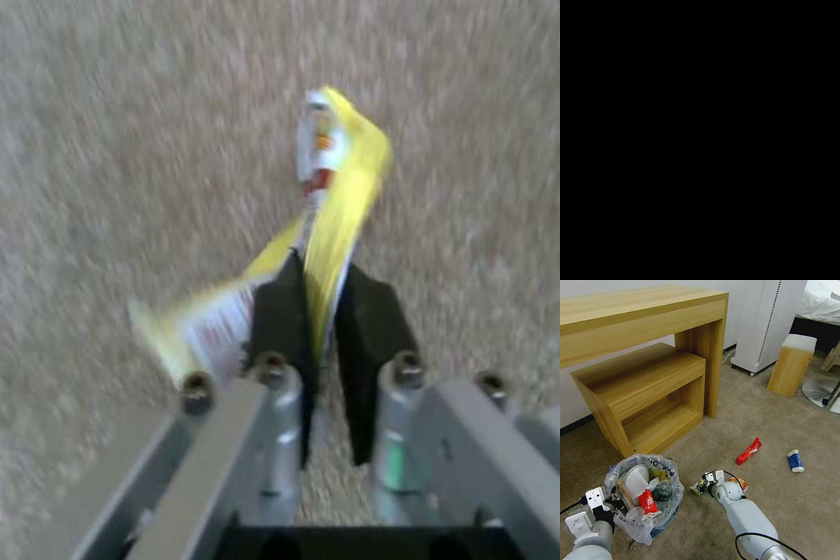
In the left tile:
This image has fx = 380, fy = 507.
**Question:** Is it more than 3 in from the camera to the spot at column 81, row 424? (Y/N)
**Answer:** Y

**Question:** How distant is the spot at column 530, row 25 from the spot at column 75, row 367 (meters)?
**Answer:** roughly 0.204 m

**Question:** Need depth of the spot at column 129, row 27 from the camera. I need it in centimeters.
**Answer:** Close to 18.4 cm.

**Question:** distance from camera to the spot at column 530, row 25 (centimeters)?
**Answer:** The spot at column 530, row 25 sits about 12.4 cm away.

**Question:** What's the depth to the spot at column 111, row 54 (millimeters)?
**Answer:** Somewhere near 185 mm.

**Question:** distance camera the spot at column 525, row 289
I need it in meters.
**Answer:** It's about 0.114 m away.

